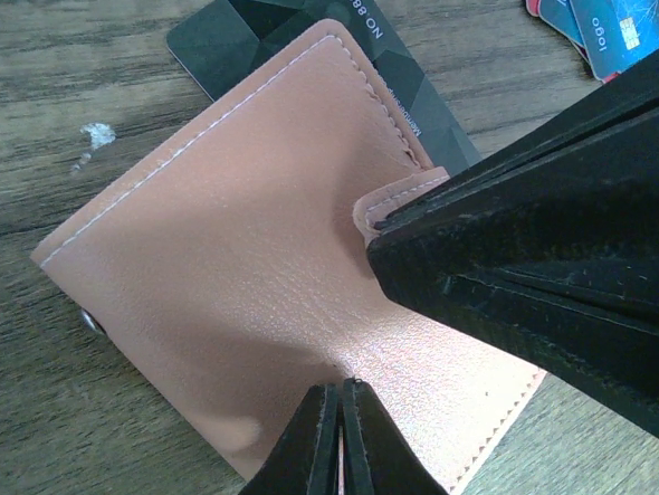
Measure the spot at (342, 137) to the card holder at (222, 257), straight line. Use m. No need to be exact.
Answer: 0.04 meters.
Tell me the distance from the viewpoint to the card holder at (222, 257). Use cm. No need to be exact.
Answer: 8 centimeters.
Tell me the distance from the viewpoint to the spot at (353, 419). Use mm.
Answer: 74 millimeters.
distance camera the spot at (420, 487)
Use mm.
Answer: 54 millimeters.
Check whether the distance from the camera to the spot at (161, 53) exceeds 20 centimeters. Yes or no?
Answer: No.
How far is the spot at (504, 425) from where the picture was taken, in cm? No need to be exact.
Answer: 11 centimeters.
